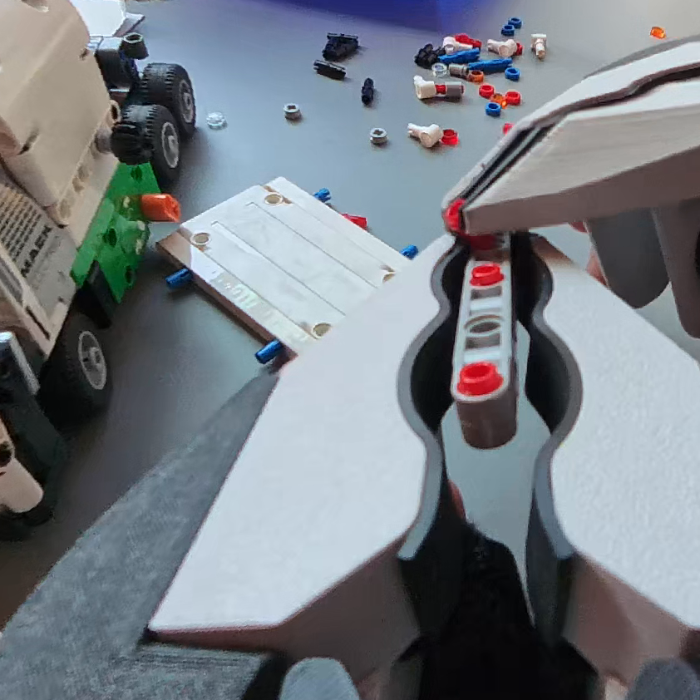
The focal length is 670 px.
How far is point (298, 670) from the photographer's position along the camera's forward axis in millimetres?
64

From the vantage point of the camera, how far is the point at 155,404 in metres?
0.224

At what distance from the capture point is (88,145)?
0.213 m

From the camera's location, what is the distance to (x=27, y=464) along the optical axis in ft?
0.609

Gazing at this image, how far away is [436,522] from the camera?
0.075 m

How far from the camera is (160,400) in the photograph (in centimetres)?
22.5

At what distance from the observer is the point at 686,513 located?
7.0cm

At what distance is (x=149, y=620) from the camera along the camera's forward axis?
7.2 centimetres

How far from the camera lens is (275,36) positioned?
37.0cm
